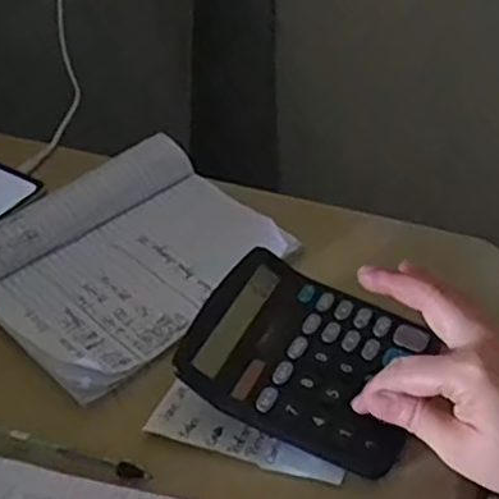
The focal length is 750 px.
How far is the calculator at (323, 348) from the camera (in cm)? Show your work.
Endpoints: (186, 331), (406, 439)
Real span ~ 15.5 cm
Span in the image = sqrt((406 - 186)**2 + (439 - 331)**2) = 245 px
Depth = focal length * real span / span in the image = 750 * 15.5 / 245 = 47.4 cm
